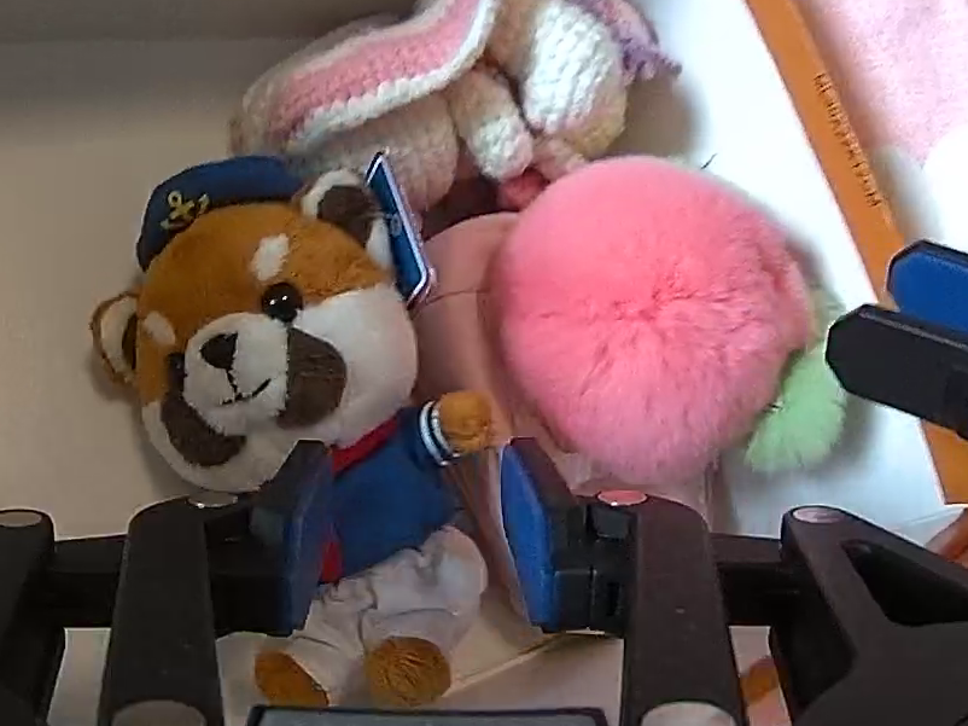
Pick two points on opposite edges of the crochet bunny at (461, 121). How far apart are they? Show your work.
Real size ≈ 5.8 cm
Endpoints: (403, 19), (507, 200)
Apparent size = √((507 - 403)² + (200 - 19)²) = 209 px
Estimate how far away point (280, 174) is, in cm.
21.3
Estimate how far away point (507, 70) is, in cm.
23.9
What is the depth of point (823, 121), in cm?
23.2
